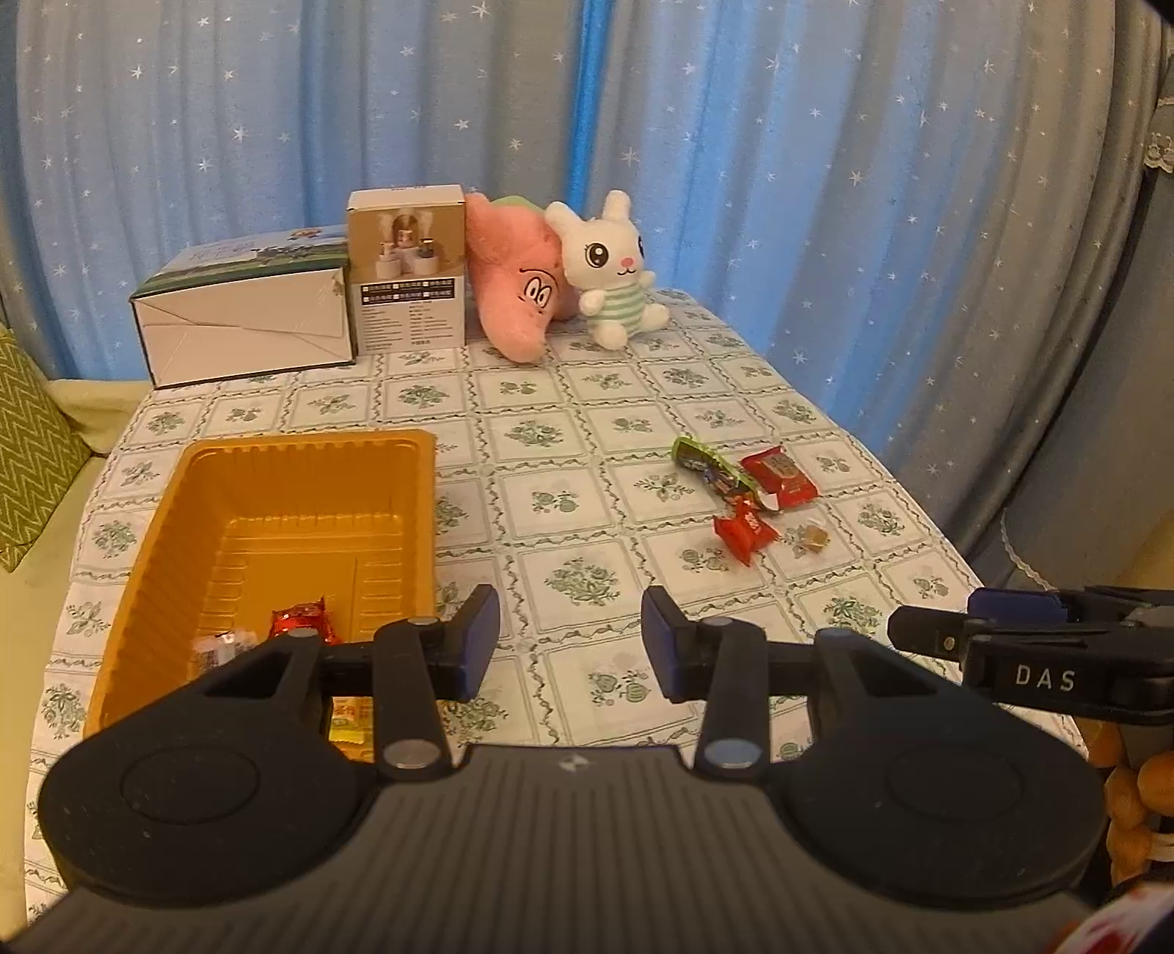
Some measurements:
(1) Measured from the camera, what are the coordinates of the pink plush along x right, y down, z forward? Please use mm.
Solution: (-69, -253, 623)
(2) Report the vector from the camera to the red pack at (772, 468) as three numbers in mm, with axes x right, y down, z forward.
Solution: (184, 4, 482)
